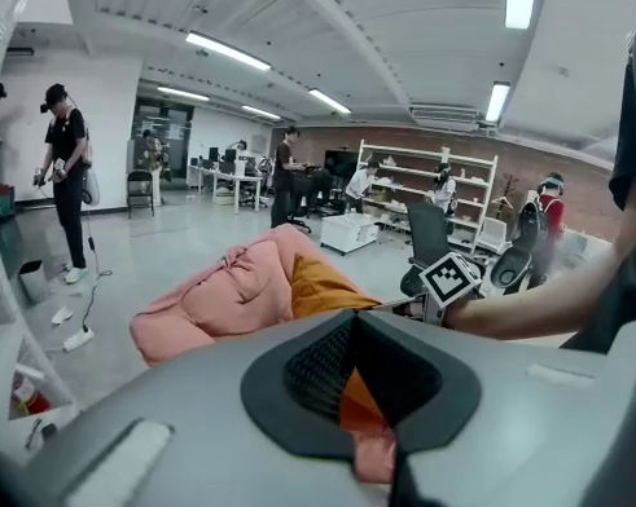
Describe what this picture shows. A wide-angle view of a workshop-like office with several people standing around, office chairs, desks and white shelves, and a pink soft item with an orange-brown one in front of the camera.
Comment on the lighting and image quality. Bright overhead lighting, wide-angle distortion, slightly soft detail.
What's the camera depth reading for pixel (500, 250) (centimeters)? about 244 cm
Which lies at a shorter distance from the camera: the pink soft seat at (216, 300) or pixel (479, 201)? the pink soft seat at (216, 300)
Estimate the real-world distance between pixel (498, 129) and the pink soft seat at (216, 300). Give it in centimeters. about 489 cm
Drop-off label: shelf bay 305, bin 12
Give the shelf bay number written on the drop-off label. The shelf bay number is 305.
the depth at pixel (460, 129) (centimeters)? about 294 cm
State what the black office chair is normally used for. Sitting on, usually at a desk.
